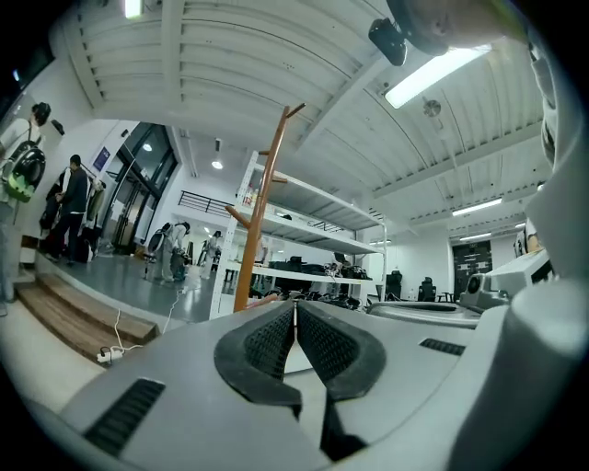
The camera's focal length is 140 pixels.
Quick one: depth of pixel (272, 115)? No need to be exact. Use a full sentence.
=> In this image, the depth of pixel (272, 115) is roughly 145 centimetres.
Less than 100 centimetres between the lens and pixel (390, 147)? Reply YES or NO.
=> NO
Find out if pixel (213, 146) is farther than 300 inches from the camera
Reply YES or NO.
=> NO
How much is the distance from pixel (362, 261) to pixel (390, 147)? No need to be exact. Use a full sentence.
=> The estimated distance from pixel (390, 147) to pixel (362, 261) is 183 centimetres.
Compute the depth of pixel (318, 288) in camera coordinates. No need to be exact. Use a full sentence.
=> Seen from the camera, pixel (318, 288) lies at a depth of 392 centimetres.
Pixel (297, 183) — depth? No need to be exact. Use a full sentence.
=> Seen from the camera, pixel (297, 183) lies at a depth of 125 centimetres.
